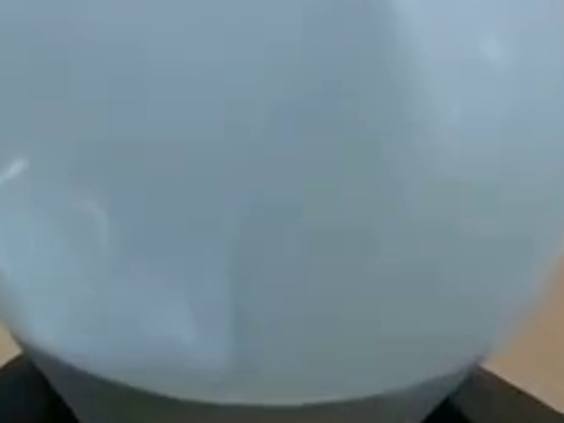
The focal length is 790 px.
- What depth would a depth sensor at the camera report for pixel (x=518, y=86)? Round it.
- 7 centimetres.
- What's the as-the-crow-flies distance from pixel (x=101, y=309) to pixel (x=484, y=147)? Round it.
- 3 centimetres.
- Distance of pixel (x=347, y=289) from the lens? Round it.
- 7 centimetres.
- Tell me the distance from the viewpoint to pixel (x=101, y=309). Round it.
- 7 centimetres.
